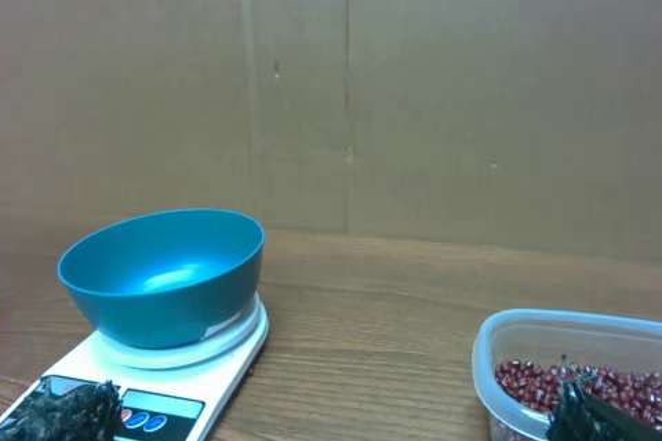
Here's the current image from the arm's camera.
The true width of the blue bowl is 0.138 meters.
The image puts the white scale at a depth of 0.341 meters.
